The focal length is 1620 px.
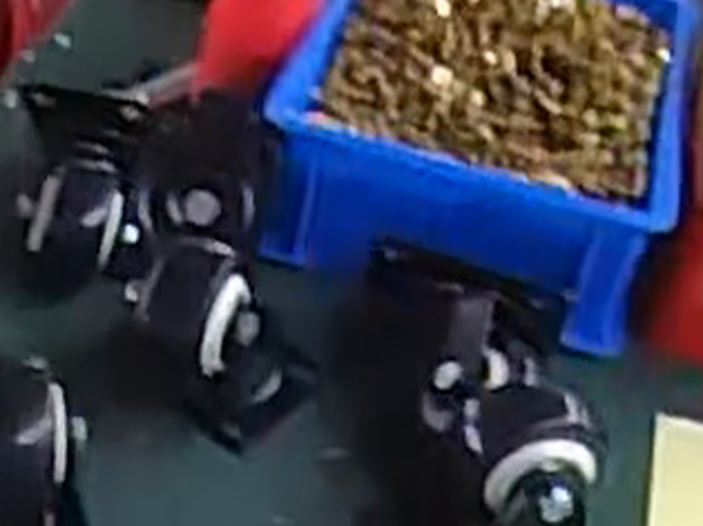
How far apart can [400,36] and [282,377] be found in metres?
0.173

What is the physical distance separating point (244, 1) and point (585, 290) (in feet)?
0.641

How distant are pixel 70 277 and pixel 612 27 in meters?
0.268

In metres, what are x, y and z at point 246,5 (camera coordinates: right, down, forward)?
(-0.044, -0.109, 0.686)

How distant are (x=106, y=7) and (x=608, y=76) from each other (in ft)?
0.905

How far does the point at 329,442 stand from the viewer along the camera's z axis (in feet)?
1.819

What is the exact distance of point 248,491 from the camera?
52.9 cm

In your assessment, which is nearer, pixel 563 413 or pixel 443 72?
pixel 563 413

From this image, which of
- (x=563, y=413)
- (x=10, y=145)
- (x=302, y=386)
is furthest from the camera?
(x=10, y=145)

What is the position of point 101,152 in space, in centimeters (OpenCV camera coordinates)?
(-9.5, -4.2, 61.4)

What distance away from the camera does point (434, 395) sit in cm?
55.3

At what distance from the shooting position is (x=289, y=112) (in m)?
0.628

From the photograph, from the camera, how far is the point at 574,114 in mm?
660

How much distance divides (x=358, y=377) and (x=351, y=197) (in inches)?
3.00

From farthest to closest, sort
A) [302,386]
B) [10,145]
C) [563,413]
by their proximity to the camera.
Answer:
[10,145]
[302,386]
[563,413]

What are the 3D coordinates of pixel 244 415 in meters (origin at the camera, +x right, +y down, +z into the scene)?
(-0.037, 0.053, 0.561)

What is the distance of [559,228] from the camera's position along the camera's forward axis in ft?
1.932

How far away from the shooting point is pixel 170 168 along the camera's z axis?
24.10 inches

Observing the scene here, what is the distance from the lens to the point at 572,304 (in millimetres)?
593

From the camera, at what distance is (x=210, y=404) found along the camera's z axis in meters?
0.565

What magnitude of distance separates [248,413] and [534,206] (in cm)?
12.7

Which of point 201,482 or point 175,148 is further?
point 175,148
